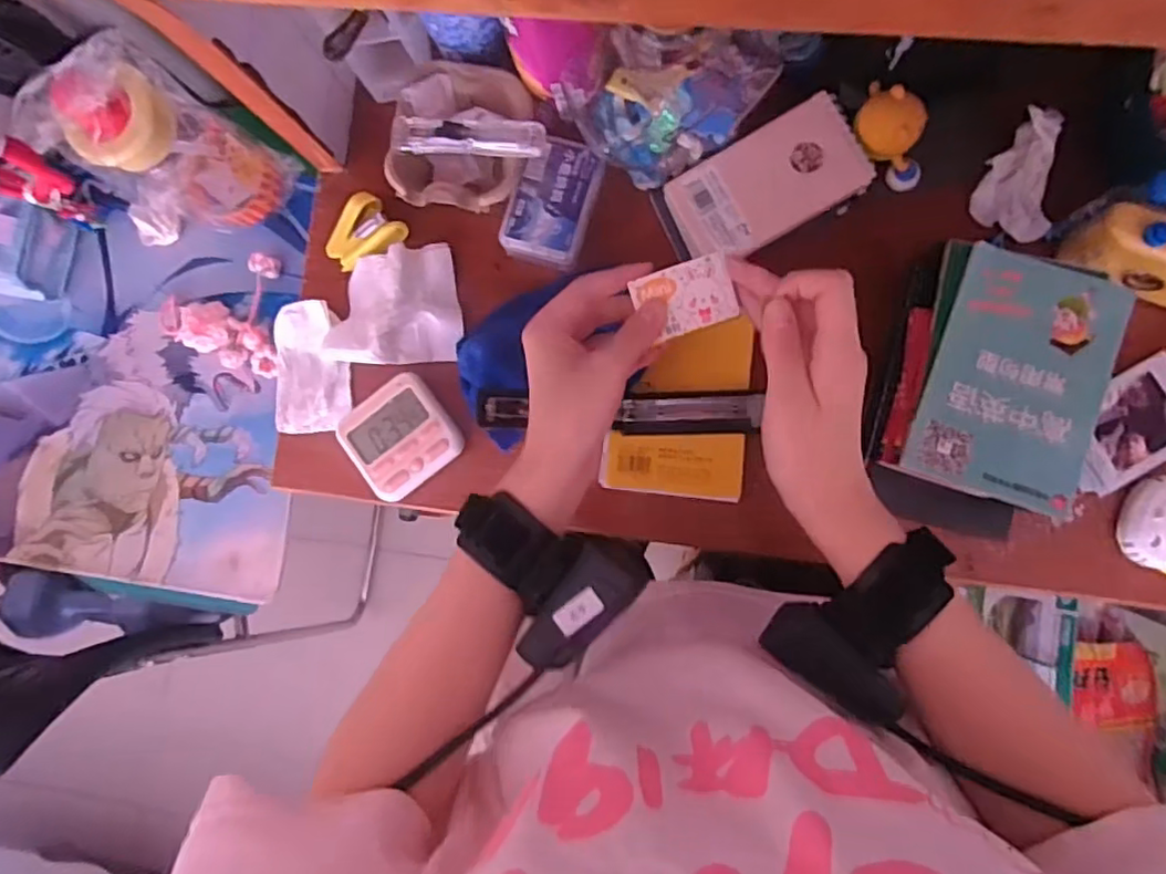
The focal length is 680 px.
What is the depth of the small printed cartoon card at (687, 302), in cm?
38.2
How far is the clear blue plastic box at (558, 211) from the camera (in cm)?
51.7
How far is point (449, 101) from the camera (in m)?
0.504
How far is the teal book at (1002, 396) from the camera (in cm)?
40.9
